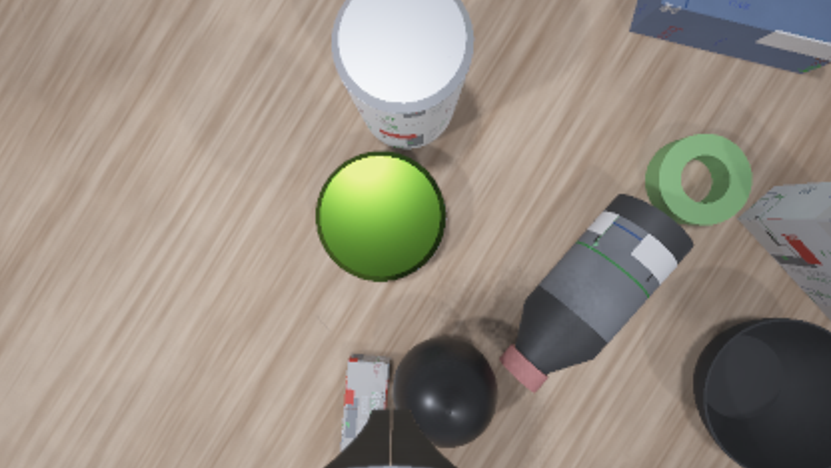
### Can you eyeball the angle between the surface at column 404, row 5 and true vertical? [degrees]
90°

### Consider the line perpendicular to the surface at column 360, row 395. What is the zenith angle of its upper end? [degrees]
0°

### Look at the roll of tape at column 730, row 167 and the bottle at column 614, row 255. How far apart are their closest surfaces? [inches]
0.6 in

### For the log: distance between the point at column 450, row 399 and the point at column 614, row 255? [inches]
5.0 in

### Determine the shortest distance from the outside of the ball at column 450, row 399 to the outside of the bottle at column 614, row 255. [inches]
0.3 in

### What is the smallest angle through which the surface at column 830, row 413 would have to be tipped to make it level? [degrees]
67°

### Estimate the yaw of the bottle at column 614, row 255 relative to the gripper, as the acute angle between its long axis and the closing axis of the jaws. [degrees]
50°

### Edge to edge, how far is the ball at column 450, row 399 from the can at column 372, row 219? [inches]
1.7 in

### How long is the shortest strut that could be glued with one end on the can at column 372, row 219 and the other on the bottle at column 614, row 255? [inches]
2.6 in

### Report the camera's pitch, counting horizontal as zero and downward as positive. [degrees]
88°

